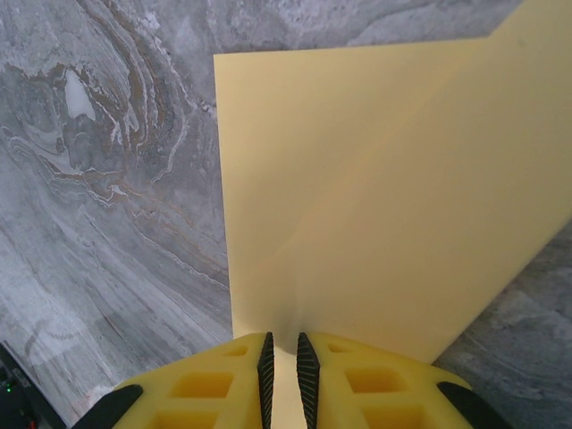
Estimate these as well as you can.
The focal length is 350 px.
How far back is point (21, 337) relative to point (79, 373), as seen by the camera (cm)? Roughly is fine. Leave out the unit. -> 10
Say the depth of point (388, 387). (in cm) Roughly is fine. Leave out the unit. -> 7
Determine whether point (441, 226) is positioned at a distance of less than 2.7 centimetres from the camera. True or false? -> false
